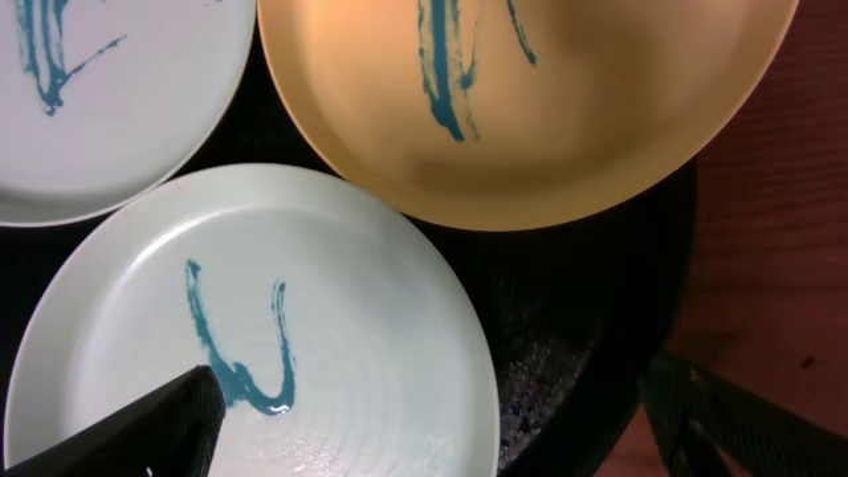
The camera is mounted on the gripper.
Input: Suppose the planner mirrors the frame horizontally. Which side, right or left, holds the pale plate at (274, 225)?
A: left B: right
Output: B
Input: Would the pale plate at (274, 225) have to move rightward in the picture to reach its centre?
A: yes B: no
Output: A
